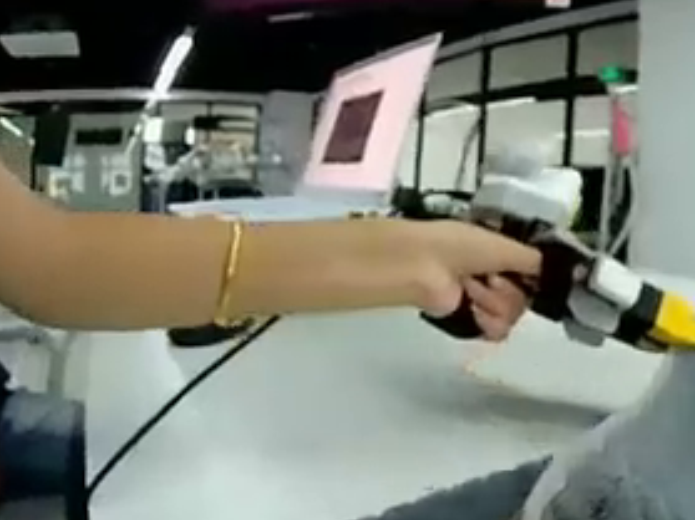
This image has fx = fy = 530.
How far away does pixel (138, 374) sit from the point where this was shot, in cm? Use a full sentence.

From where the picture was taken, pixel (138, 374) is about 45.0 cm away.

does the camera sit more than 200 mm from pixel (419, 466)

yep

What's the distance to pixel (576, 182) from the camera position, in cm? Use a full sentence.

The z-distance from the camera to pixel (576, 182) is 35.7 cm.

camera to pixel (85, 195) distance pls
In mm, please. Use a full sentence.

In this image, the depth of pixel (85, 195) is roughly 5457 mm.

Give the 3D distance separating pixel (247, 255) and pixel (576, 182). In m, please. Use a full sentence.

The distance from pixel (247, 255) to pixel (576, 182) is 0.236 m.

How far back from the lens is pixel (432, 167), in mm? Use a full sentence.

Measured from the camera, pixel (432, 167) is 5700 mm away.

